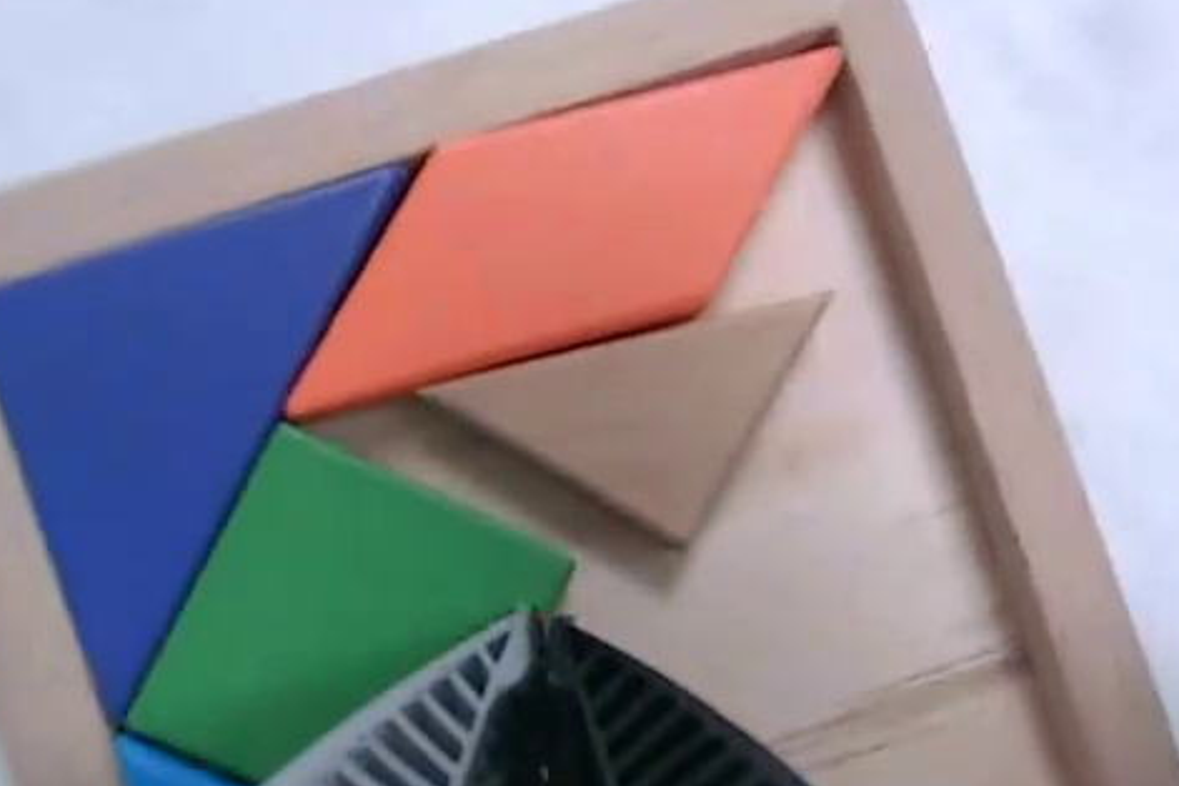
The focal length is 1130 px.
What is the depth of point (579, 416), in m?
0.136
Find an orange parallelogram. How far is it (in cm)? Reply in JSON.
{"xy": [571, 226], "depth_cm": 13.7}
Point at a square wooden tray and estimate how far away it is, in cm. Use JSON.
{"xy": [947, 301], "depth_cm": 14.3}
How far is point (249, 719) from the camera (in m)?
0.127
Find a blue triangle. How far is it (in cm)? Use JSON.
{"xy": [146, 376], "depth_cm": 12.9}
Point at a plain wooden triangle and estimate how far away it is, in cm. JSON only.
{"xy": [647, 414], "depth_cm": 13.7}
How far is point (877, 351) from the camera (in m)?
0.143
